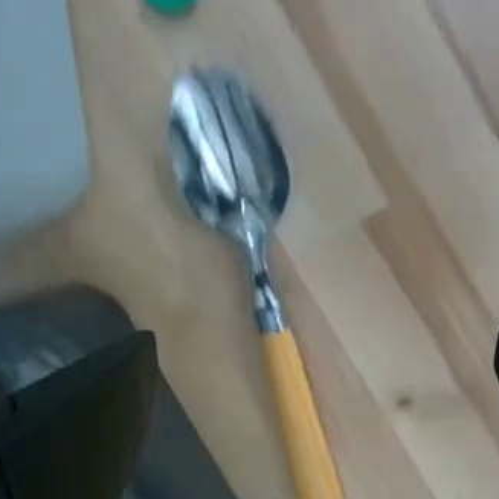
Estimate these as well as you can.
### Find: distance between gripper tips and the orange-handled spoon located at (298,406). Report lengths in centimetres. Reply in plain English.
Measured at the fingertips, my distance to the orange-handled spoon located at (298,406) is 9.8 centimeters.

